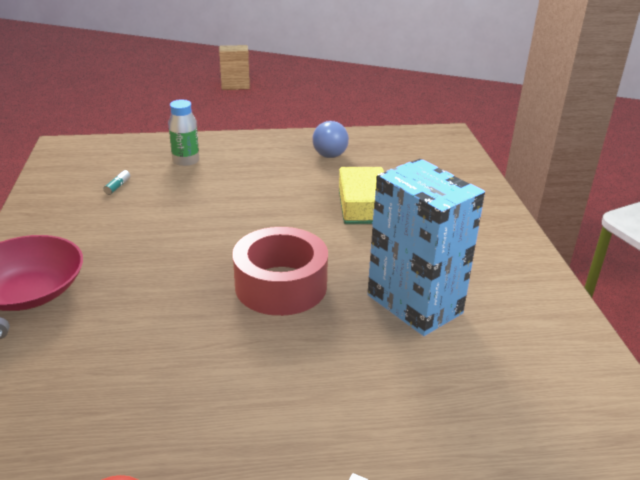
> Is the bottle near [183, 134] farther from the camera than the spot at pixel [163, 331], or is it the other way around?
the bottle near [183, 134]
> Which of the bowl near [36, 270] and the battery near [116, 182] is the camera farther from?
the battery
> ok so the spot at pixel [56, 265] and the ball near [330, 139], which one is further away from the camera in this shot
the ball near [330, 139]
> Hey, which is nearer the camera, the spot at pixel [418, 211] or the spot at pixel [483, 233]?
the spot at pixel [418, 211]
